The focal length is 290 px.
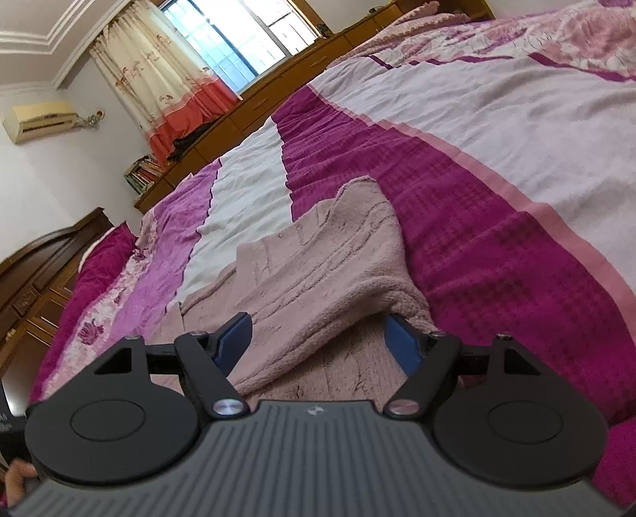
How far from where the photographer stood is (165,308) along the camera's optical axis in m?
0.480

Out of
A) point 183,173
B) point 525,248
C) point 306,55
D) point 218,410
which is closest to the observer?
point 218,410

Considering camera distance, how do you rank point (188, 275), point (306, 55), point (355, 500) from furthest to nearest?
point (306, 55) → point (188, 275) → point (355, 500)

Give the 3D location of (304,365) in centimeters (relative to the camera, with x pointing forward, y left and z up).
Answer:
(17.6, 0.8, -7.3)

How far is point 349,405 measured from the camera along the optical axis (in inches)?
2.24

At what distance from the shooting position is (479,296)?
0.140 meters

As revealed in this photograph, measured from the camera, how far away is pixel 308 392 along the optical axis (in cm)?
16.0

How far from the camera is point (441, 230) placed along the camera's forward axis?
0.193 metres

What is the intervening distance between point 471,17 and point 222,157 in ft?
6.360

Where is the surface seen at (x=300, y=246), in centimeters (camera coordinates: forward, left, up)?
(30.6, 1.7, 0.2)

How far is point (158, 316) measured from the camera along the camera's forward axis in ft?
1.591

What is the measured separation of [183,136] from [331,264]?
2.522 meters

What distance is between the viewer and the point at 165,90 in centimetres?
213.4

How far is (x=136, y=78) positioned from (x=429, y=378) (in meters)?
3.037

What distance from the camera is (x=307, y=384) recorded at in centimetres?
16.5

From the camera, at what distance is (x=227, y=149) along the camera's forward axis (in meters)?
2.248

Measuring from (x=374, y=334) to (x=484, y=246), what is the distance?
0.272 ft

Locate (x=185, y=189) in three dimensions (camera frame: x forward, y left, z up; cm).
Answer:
(118.0, 56.8, 25.5)

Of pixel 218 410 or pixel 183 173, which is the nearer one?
pixel 218 410

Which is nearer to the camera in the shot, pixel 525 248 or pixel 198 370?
pixel 198 370

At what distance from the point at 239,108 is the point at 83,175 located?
4.769 feet

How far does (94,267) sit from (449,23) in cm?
174.2
